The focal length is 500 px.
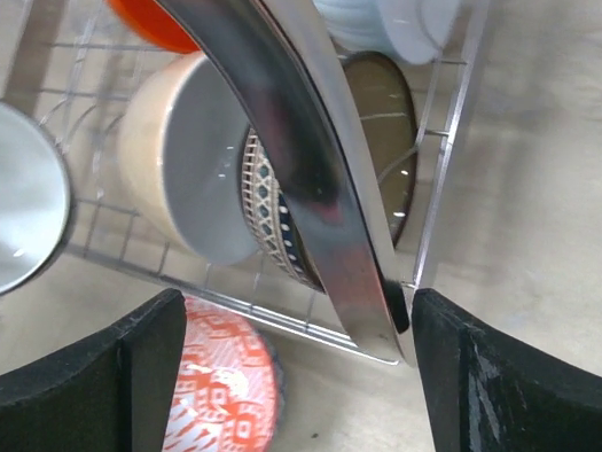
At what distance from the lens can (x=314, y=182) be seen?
103 mm

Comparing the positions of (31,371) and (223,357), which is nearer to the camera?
(31,371)

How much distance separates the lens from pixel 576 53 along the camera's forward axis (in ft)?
0.937

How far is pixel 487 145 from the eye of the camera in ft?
0.978

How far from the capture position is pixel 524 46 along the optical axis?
0.299m

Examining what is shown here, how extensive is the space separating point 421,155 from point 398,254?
6.4cm

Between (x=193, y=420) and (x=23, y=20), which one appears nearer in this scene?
(x=193, y=420)

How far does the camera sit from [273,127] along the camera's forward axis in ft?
0.317

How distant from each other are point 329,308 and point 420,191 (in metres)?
0.095

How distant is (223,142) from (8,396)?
7.06 inches

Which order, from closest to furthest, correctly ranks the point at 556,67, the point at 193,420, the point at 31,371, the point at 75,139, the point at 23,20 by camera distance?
the point at 31,371
the point at 193,420
the point at 556,67
the point at 75,139
the point at 23,20

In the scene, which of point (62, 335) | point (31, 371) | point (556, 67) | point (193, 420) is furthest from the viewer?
point (62, 335)

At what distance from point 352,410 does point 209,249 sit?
145 millimetres

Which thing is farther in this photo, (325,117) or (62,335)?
(62,335)

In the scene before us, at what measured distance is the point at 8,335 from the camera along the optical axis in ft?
1.526

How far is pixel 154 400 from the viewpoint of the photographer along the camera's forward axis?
116mm

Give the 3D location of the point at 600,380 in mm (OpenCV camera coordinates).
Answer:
(50, 26, 82)

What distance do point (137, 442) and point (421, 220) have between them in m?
0.236

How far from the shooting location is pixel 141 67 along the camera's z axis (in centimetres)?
44.8

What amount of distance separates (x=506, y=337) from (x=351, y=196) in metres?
0.043

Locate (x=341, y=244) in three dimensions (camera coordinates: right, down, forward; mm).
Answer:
(9, 4, 113)

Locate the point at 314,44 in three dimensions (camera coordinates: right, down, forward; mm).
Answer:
(2, -31, 88)

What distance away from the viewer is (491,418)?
8.8cm
